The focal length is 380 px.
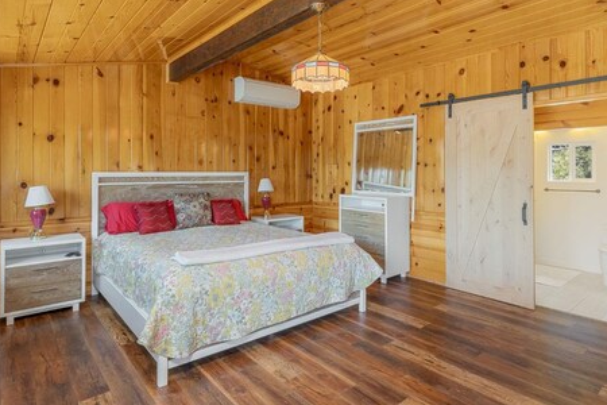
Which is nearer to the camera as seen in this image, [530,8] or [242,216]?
[530,8]

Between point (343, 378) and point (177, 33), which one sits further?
point (177, 33)

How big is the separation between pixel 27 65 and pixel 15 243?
5.59 feet

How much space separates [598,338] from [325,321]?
212 cm

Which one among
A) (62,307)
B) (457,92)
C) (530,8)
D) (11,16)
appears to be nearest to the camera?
(11,16)

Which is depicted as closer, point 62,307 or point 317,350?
point 317,350

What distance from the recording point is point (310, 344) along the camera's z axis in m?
2.95

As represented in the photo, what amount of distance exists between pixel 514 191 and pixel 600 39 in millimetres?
1469

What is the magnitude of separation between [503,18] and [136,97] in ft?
12.3

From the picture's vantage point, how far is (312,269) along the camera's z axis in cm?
306

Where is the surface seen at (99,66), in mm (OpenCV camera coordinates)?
(-2190, -1456, 3975)

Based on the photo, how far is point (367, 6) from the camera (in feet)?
9.93

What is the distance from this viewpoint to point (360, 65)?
14.9 ft

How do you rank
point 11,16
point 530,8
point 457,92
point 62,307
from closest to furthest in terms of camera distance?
point 11,16, point 530,8, point 62,307, point 457,92

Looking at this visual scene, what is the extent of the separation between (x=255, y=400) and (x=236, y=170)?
326 centimetres

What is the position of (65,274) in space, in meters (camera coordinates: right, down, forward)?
(-2.14, 0.64, 3.47)

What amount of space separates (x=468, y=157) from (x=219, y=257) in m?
2.92

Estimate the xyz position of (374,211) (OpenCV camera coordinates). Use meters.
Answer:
(0.84, 0.09, 4.63)

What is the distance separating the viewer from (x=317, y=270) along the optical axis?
3.10m

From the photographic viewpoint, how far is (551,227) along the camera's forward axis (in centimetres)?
551

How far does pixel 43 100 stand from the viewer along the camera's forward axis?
370cm

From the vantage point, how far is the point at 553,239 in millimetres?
5483

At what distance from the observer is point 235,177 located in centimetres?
500
